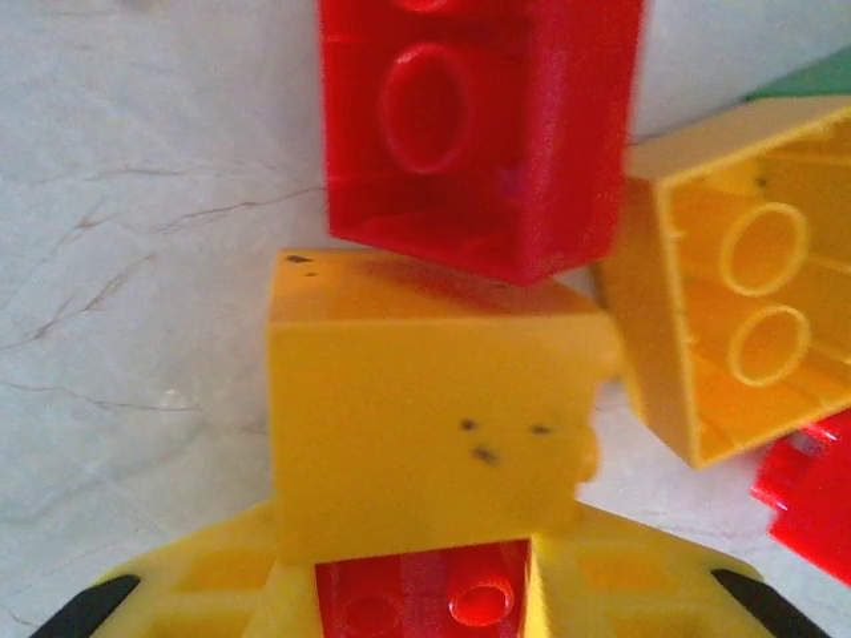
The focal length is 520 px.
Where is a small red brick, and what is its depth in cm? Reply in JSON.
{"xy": [426, 598], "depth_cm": 7.5}
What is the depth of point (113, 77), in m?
0.07
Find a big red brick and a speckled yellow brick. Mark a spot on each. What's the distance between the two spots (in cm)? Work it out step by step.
Big red brick: pixel (479, 133), depth ≈ 5.1 cm
Speckled yellow brick: pixel (426, 412), depth ≈ 5.8 cm
Difference in the image plane ≈ 2.9 cm
Depth difference = 5.8 - 5.1 = 0.7 cm
Distance = √(difference in the image plane² + depth difference²) = √(2.9² + 0.7²) = 3.0 cm
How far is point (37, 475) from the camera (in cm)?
8.5
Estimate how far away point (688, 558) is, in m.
0.06
